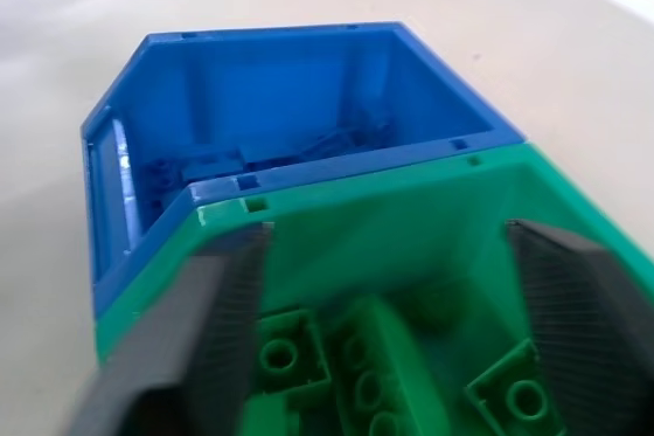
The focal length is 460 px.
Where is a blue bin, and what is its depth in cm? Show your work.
Position in the image: (211, 117)
Opposite edges: (87, 191), (427, 50)
Apparent span = √((427 − 87)² + (191 − 50)²) = 368 px
True span ≈ 18.0 cm
Distance = focal length × true span / apparent span = 460 × 18.0 / 368 = 22.5 cm
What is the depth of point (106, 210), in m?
0.183
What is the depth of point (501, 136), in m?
0.199
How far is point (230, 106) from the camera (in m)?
0.249
